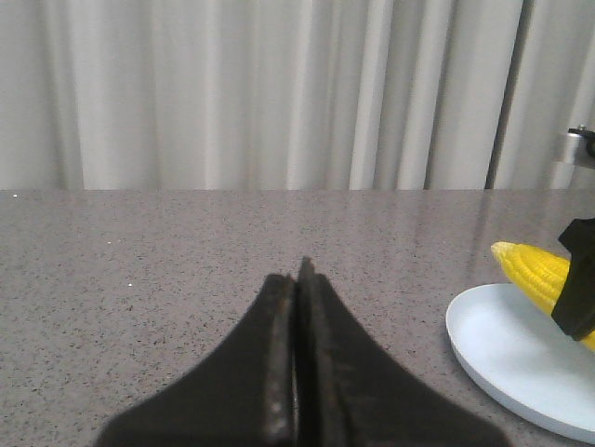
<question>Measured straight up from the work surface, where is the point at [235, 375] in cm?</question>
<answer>Its height is 20.0 centimetres.</answer>
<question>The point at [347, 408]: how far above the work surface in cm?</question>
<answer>Its height is 20.2 centimetres.</answer>
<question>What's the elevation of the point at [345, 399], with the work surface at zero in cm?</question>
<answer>Its height is 20.2 centimetres.</answer>
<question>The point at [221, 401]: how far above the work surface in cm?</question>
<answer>It's 20.2 centimetres up.</answer>
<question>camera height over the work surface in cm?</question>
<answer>It's 25.0 centimetres up.</answer>
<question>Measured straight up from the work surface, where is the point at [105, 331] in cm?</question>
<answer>It's 0.0 centimetres up.</answer>
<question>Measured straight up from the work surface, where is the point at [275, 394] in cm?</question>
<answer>Its height is 20.2 centimetres.</answer>
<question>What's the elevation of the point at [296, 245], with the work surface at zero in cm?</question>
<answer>Its height is 0.0 centimetres.</answer>
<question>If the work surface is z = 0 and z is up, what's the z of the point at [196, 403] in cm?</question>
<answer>Its height is 20.2 centimetres.</answer>
